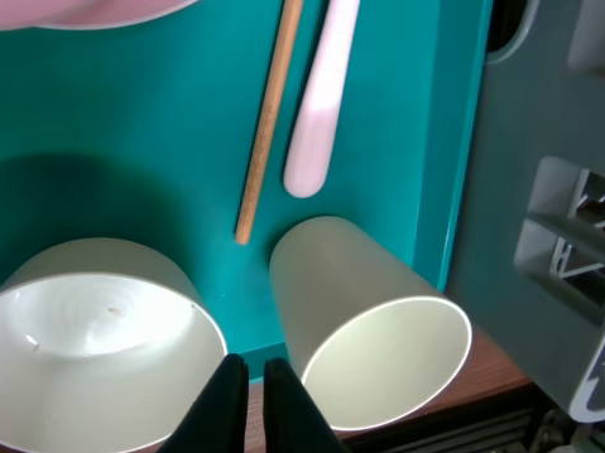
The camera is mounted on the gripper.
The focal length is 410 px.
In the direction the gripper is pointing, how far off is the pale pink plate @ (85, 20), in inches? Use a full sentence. The along-axis distance from the fingertips to the pale pink plate @ (85, 20) works out to 3.2 inches.
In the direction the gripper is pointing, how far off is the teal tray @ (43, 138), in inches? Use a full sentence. The along-axis distance from the fingertips to the teal tray @ (43, 138) works out to 3.9 inches.
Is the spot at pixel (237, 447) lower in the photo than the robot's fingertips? Yes.
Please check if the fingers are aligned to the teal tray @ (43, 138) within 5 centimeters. no
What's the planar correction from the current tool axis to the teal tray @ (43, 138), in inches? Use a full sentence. To center the teal tray @ (43, 138) on the tool axis, the gripper moves 3.5 inches left and 1.2 inches up.
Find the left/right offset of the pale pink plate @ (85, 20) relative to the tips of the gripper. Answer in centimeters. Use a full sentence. The arm's lateral step to align the jaws with the pale pink plate @ (85, 20) is 5.6 centimeters left.
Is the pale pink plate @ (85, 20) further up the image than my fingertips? Yes.
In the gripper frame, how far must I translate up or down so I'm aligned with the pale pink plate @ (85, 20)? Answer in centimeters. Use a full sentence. The up/down offset of the pale pink plate @ (85, 20) from the tool axis, in the tool frame, is 7.5 centimeters up.
